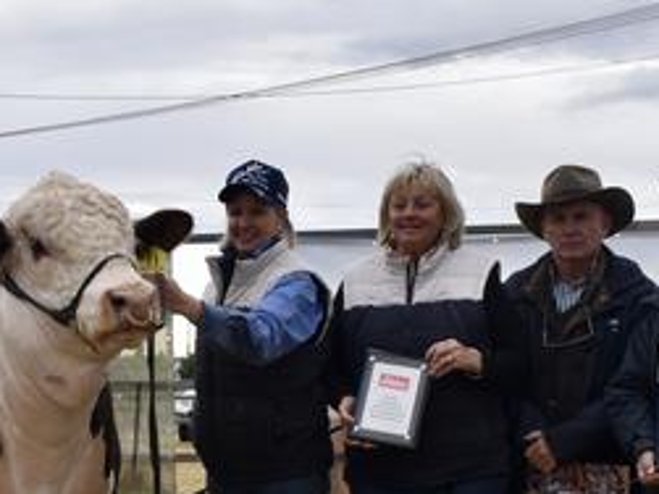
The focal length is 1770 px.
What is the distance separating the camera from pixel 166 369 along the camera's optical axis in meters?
8.36

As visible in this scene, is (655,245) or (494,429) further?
(655,245)

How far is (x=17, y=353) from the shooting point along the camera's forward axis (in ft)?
16.9

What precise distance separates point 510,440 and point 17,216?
163 cm

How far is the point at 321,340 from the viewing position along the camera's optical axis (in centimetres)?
535

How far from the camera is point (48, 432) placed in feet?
17.0

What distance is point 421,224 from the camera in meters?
5.33

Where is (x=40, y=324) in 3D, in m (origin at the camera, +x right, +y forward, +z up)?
(-0.83, 5.06, -0.22)

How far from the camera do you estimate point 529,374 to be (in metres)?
5.37

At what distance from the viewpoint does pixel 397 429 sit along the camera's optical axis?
5100mm

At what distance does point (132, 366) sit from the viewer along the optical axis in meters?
8.51

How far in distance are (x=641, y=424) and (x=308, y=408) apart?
3.13 feet

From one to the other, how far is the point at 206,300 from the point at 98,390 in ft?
1.43

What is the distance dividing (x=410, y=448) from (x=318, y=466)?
29 cm

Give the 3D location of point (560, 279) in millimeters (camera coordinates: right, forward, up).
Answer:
(707, 5557, -103)

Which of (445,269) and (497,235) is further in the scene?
(497,235)

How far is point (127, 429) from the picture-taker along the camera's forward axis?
8.46 m

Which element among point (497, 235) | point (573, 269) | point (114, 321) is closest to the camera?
point (114, 321)

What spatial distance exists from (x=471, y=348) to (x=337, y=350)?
0.48m

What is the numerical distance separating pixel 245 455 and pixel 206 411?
0.21 metres

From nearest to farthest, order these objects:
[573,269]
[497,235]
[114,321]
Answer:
[114,321] < [573,269] < [497,235]

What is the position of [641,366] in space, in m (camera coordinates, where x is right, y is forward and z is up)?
(0.90, 5.25, -0.35)

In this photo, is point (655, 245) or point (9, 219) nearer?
point (9, 219)
